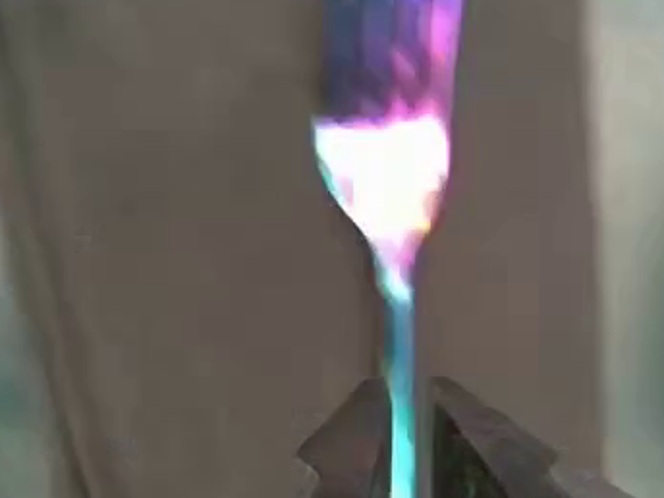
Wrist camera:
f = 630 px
> Is the gripper lined up with the iridescent fork at x=388, y=157 to within 2 centimetres? Answer yes or no.
No
> Forward gap along the gripper's pointing direction between gripper tips and the iridescent fork at x=388, y=157 (centimeters)? Roughly is fine. Write numbers in words.
Two centimetres
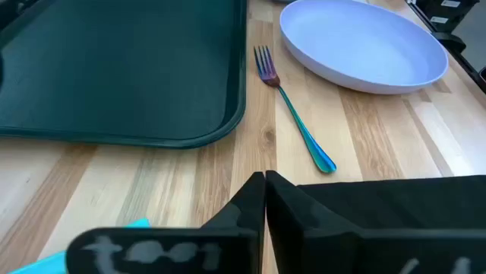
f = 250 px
> Forward gap along the gripper's pointing direction between gripper tips and the tray at x=121, y=68 (centimeters)? Roughly is fine. Write numbers in words.
Twenty-two centimetres
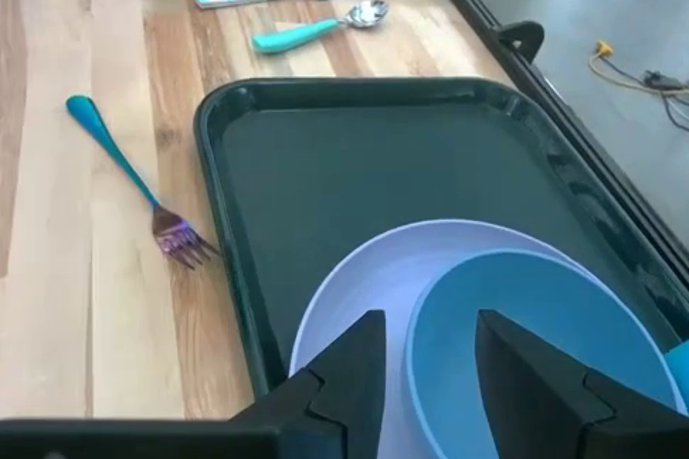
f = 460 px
> Forward gap along the gripper's pointing direction between gripper tips and the bowl at x=564, y=315 (centimeters)? Roughly is fine. Write numbers in words.
Sixteen centimetres
